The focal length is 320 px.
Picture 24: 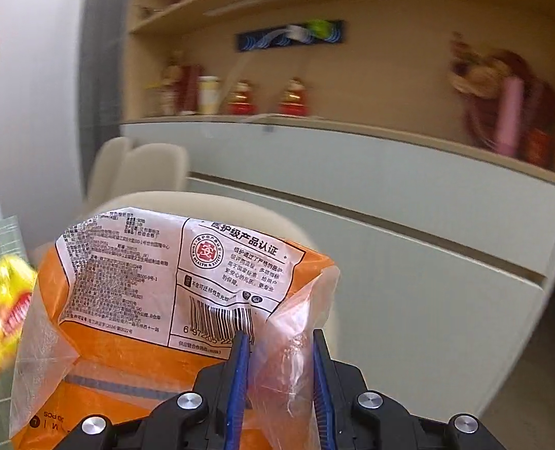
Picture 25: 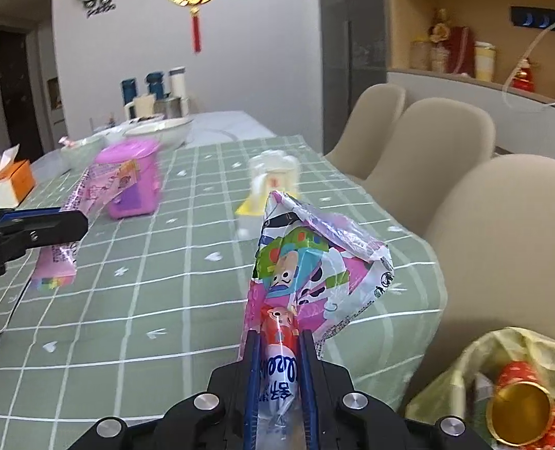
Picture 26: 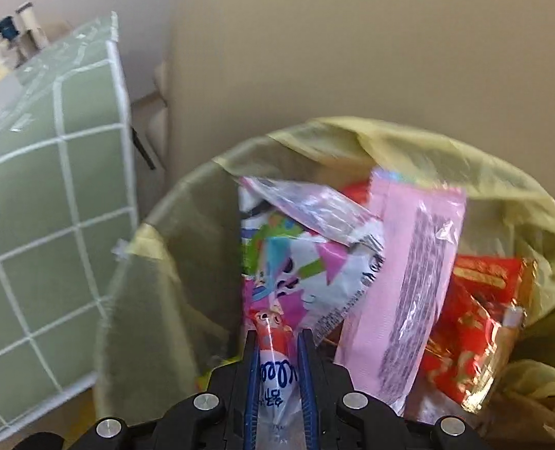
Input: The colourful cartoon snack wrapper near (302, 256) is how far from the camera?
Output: 10.4 centimetres.
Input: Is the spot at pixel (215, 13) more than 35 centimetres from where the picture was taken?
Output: No.
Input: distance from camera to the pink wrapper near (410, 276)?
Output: 9.4 centimetres.
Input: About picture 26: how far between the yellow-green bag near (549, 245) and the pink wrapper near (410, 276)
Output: 8.5 centimetres.
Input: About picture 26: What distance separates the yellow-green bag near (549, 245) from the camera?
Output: 10.7 centimetres.
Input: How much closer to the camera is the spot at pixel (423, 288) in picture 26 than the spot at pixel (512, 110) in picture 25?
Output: 60.4 centimetres.
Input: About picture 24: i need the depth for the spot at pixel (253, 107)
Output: 120.0 centimetres.
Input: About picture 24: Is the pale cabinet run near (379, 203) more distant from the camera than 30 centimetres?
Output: Yes.
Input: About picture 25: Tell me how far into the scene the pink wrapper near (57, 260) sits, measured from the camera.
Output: 16.5 centimetres.
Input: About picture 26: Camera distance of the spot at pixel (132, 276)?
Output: 11.6 centimetres.
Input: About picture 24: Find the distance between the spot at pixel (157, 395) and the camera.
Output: 10.5 centimetres.
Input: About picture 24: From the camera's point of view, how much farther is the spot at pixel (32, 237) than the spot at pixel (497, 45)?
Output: 119.9 centimetres.
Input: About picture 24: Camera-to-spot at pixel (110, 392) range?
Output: 10.2 centimetres.
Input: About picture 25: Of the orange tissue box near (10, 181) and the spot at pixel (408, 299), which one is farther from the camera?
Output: The orange tissue box near (10, 181).
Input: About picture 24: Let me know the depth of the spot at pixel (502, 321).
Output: 53.4 centimetres.
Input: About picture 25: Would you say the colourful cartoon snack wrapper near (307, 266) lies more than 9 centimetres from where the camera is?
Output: Yes.
